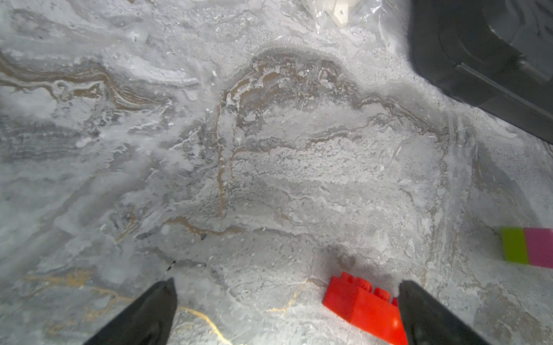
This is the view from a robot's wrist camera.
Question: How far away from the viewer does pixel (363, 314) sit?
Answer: around 14.0 cm

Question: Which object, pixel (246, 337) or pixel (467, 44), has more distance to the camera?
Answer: pixel (467, 44)

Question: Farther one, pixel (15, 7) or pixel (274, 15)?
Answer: pixel (274, 15)

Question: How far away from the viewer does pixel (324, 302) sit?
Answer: around 16.4 cm

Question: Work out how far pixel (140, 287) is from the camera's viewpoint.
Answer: around 13.5 cm

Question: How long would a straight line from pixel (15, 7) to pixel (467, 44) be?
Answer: around 29.8 cm

